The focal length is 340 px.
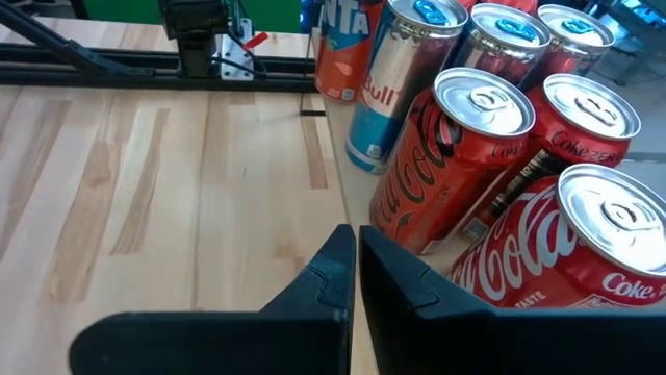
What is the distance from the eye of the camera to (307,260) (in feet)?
1.284

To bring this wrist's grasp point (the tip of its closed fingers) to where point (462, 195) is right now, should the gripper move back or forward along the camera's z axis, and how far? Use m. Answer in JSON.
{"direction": "forward", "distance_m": 0.076}

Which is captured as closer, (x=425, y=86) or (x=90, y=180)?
(x=425, y=86)

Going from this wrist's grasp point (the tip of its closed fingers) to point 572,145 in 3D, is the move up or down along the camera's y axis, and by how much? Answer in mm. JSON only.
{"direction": "up", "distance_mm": 39}

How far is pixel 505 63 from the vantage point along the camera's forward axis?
201 millimetres

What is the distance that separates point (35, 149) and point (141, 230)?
7.50 inches

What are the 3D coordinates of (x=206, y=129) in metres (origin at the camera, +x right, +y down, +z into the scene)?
(-0.181, -0.078, 0.490)

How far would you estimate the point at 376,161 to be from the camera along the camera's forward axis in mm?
280

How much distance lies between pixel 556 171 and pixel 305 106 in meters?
0.419

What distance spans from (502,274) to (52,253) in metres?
0.421

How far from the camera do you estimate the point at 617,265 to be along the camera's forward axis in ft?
0.408

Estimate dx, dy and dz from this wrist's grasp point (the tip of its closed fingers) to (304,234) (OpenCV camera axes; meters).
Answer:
(-0.043, 0.044, 0.302)

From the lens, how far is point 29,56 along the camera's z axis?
501mm

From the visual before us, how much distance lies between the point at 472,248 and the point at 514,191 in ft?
0.170

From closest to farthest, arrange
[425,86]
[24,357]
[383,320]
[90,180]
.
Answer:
[383,320] < [425,86] < [24,357] < [90,180]

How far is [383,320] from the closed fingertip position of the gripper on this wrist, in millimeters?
35

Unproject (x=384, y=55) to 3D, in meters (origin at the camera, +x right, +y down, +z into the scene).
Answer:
(0.034, -0.081, 0.214)

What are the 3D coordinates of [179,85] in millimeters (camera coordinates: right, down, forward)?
(-237, -153, 526)

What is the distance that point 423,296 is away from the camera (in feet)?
0.206

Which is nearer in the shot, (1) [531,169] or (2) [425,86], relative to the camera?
(1) [531,169]

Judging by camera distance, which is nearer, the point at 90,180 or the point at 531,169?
the point at 531,169

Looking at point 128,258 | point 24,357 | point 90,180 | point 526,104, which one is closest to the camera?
point 526,104

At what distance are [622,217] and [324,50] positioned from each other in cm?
24.7

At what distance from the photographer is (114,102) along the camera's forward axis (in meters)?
0.493

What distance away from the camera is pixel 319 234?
0.415 m

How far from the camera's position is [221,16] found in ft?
1.516

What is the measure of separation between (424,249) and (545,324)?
0.206 m
